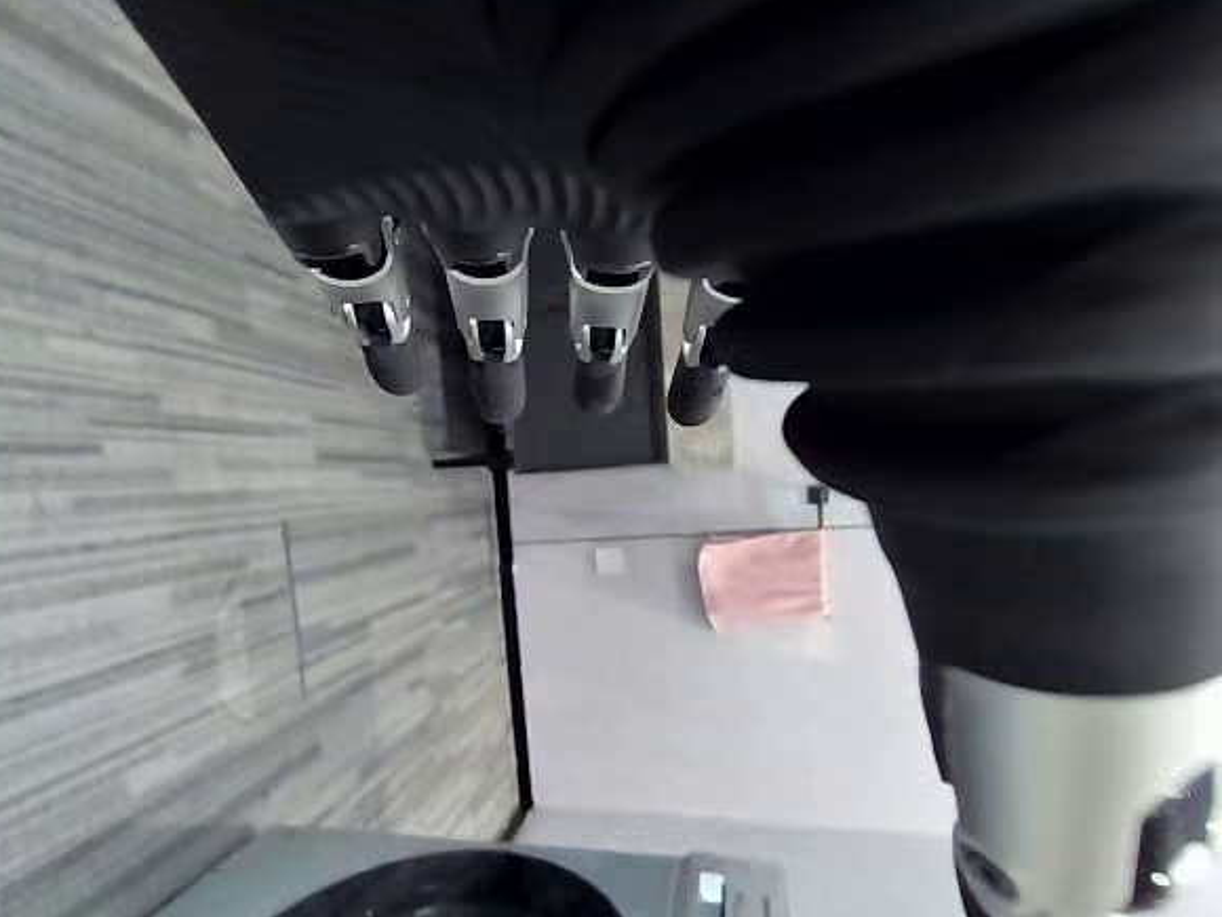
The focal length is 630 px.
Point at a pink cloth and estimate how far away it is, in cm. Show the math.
Position in the image: (770, 576)
Endpoints: (703, 590), (824, 573)
Size in pixels = √((824 − 703)² + (590 − 573)²) = 122 px
Actual size ≈ 33.5 cm
Depth = focal length × actual size / size in pixels = 630 × 33.5 / 122 = 173.0 cm
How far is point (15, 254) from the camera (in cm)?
64.5
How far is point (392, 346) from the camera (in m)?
0.15
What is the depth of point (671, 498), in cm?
190.0
